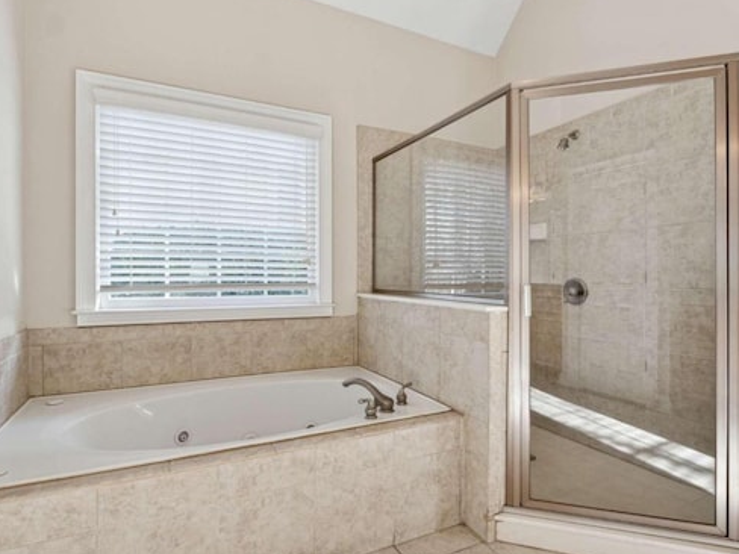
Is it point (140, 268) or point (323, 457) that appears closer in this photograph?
point (323, 457)

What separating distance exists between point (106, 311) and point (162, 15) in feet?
4.99

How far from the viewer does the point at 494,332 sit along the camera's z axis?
1616 mm

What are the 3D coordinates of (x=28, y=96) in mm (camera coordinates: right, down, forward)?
(-1531, -812, 1928)

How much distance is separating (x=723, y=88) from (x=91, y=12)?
8.81 ft

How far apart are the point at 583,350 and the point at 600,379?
0.17 metres

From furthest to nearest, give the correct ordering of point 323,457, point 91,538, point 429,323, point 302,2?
point 302,2, point 429,323, point 323,457, point 91,538

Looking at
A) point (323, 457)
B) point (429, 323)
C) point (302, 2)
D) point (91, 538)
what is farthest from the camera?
point (302, 2)

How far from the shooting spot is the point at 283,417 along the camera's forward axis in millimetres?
2247

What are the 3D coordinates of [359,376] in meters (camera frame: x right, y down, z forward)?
(-0.05, 0.56, 2.39)

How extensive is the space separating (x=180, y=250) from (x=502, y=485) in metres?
1.88

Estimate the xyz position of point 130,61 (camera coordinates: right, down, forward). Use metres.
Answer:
(-1.18, -1.07, 2.11)

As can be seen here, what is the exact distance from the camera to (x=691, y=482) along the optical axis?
1.54 meters

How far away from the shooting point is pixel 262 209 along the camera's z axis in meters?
2.42

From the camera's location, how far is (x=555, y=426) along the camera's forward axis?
1758mm

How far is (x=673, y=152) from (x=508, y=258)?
0.81 m

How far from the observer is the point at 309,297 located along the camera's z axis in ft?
8.41

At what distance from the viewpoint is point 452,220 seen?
2.13 metres

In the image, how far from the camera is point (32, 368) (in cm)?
196

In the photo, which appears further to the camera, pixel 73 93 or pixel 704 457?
pixel 73 93

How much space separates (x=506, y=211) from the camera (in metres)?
1.69

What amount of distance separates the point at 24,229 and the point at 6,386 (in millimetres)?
701

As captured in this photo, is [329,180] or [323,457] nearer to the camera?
[323,457]
